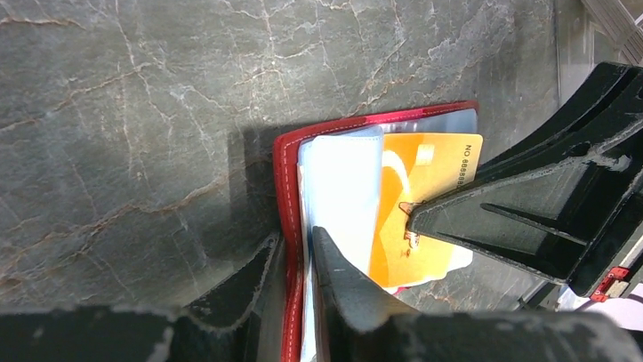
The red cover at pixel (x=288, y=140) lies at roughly 0.137 m from the camera.
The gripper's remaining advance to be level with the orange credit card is 0.046 m.
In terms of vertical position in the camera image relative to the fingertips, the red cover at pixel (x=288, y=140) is further up.
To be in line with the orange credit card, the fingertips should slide 0.063 m right.
